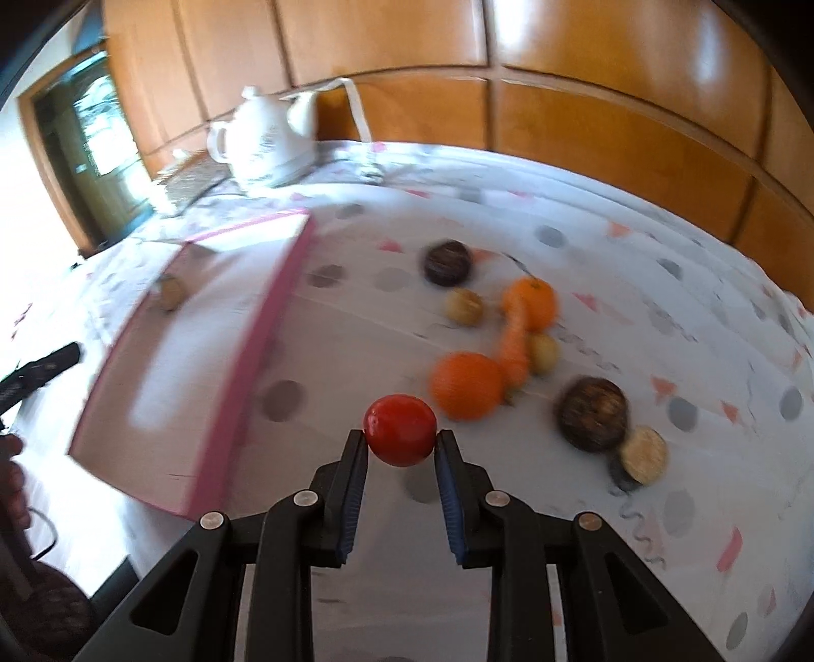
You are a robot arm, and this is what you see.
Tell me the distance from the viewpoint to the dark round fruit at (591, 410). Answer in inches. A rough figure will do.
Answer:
6
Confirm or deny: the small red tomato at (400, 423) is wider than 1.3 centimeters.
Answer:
yes
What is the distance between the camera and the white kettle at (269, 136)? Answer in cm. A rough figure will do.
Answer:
36
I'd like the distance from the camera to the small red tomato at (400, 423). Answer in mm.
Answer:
109
